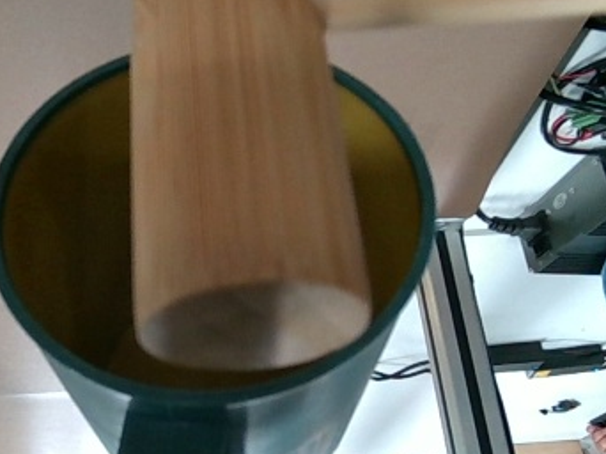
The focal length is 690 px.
From this vantage point, how far off is the cup at [208, 398]? (Unit: mm) Just the number. -> 107
From this vantage point, how far off is the spot at pixel [15, 344]? (Unit: mm) Just the number. -> 811
From this vantage point, how far off is the spot at pixel [456, 185]? (Unit: mm) Just the number. -> 621
From this vantage point, how far off is the spot at pixel [245, 116]? (Unit: mm) Just the number. -> 76
From this vantage point, how far off is the spot at pixel [160, 206]? (Unit: mm) Just the number. -> 75
From this vantage point, how far off is the spot at pixel [461, 291]? (Unit: mm) Just the number. -> 637
The spot at pixel [186, 114] — depth? (Unit: mm) Just the number. -> 77
The spot at pixel [124, 343] is how far from the camera? (Unit: mm) Just the number. -> 177
